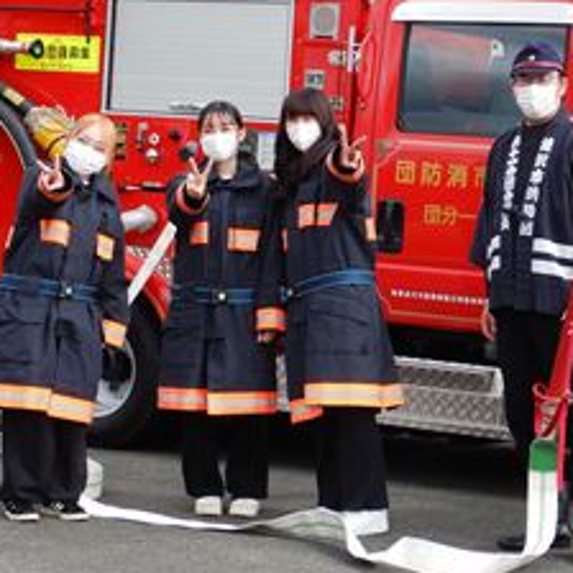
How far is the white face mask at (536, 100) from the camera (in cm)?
780.0
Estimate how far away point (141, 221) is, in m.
10.140
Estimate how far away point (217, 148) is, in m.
8.230
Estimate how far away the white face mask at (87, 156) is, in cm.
808.0
